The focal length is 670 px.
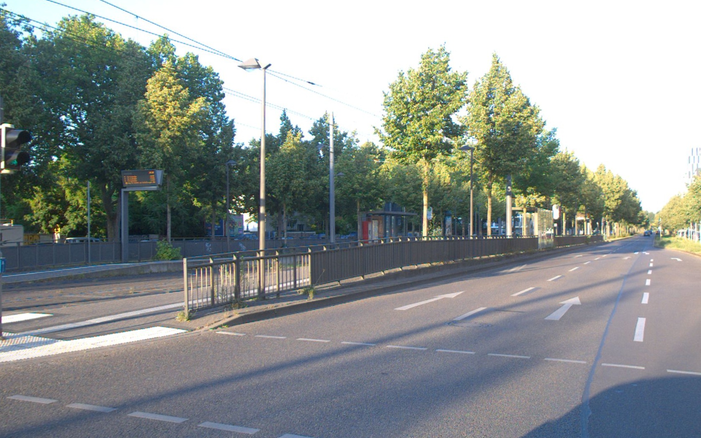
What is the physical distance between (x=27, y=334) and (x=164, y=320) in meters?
2.09

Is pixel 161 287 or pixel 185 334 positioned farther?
pixel 161 287

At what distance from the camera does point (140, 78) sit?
42945 millimetres

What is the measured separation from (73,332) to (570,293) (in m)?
12.4

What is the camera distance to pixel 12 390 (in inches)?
254

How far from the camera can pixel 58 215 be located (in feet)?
220

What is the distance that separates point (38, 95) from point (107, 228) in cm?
2822

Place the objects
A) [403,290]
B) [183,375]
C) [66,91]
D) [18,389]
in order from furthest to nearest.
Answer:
[66,91]
[403,290]
[183,375]
[18,389]

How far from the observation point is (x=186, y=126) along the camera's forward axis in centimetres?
2838

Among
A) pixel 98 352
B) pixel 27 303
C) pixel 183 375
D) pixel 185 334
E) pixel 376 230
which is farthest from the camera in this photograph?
pixel 376 230

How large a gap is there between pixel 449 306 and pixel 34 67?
35.1 m

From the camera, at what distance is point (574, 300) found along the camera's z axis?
51.5 ft

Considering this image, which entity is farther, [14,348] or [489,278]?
[489,278]

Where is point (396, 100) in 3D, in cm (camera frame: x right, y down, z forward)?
(159, -391, 2331)

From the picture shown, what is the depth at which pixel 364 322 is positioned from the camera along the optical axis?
1150 cm

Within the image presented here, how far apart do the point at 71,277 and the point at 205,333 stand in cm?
1213

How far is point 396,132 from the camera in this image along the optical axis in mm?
23331

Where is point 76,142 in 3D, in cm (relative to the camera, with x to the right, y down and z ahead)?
(-1901, -503, 4715)

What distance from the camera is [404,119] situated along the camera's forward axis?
2382 cm

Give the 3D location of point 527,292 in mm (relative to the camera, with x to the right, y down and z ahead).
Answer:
(4725, 1856, 17768)

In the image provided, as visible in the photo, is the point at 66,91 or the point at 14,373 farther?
the point at 66,91

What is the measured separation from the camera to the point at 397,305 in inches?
550

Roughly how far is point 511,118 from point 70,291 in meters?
22.4
